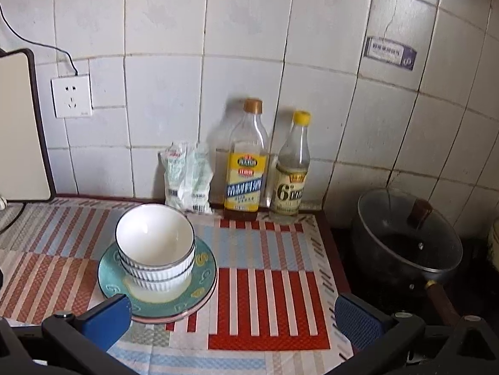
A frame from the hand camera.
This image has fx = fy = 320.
If the wall socket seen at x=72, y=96 were moved slightly rightward in the frame, would it get farther from the yellow-labelled bottle seen at x=294, y=154 in the image?
No

If you index the photo as a matrix with rows counted from the top, does the wall socket sit in a later row than the yellow-labelled bottle seen at x=294, y=154?
No

If I nudge the wall socket closer to the yellow-labelled bottle seen at x=294, y=154, which way does it travel in the photo, right or left?
Right

Facing the same way as the lens, would the teal plate seen at x=152, y=306 be off to your right or left?
Left

